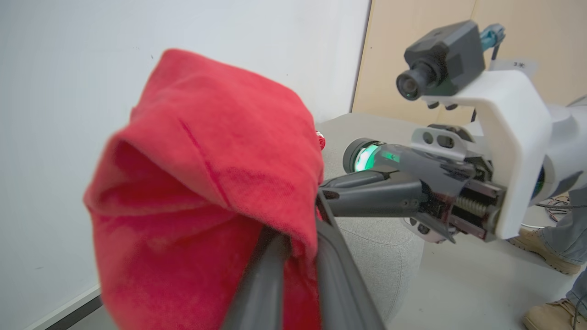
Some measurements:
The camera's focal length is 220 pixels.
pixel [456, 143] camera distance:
6.0 in.
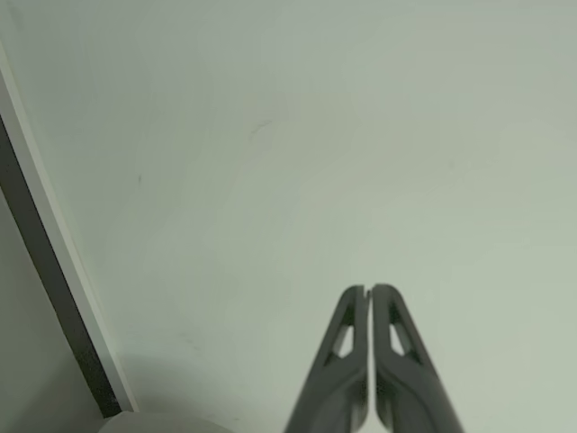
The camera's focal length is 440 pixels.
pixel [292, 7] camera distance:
20.3 in.
